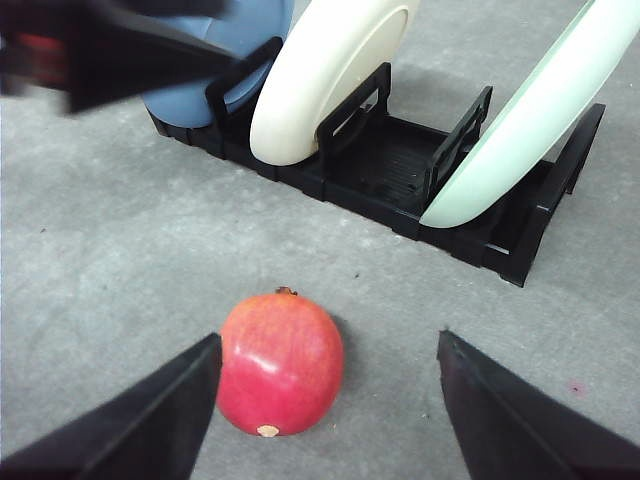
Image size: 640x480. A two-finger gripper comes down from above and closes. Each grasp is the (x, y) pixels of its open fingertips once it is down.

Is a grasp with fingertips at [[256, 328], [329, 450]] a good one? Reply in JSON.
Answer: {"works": false, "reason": "finger_hits_object"}

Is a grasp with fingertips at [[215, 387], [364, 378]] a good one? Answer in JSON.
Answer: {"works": true}

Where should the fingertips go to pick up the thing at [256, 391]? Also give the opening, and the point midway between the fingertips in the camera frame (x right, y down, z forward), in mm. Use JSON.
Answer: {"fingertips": [[216, 357], [353, 342]], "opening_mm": 83, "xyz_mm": [-27, 66, 269]}

